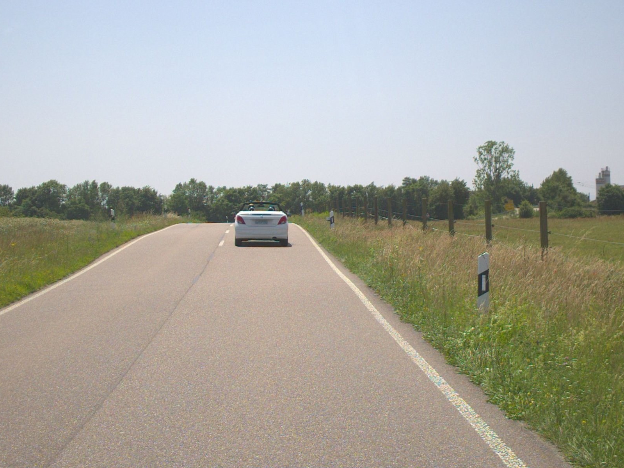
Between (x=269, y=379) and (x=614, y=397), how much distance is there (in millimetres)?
3306

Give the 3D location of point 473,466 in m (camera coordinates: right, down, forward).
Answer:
(0.95, 1.37, 7.92)

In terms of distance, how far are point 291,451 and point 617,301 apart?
7719 millimetres

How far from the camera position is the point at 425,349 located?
14.0 m

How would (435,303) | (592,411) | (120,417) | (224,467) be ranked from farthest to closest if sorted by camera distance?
1. (435,303)
2. (120,417)
3. (592,411)
4. (224,467)

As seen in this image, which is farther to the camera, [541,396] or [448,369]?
[448,369]

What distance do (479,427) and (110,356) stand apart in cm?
535

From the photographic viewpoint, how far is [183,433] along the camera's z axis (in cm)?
882

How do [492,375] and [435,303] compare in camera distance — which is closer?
[492,375]

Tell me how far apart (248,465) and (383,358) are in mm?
5672

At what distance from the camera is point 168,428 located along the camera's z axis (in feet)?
29.9

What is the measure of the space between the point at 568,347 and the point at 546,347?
0.20 metres

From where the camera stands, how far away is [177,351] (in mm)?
13784

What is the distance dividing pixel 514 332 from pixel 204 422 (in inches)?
174

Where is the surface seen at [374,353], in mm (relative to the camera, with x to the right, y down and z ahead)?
(639, 1211, 13636)

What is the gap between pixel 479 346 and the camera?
1277cm

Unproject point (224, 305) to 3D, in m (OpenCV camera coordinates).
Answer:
(-1.28, 1.04, 19.52)

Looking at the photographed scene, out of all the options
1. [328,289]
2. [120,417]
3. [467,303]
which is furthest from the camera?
[328,289]

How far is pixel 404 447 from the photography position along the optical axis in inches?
333

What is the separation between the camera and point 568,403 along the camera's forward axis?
8.92m

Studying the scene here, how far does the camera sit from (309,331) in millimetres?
15985

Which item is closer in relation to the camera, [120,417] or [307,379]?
[120,417]

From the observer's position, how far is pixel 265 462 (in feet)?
26.0
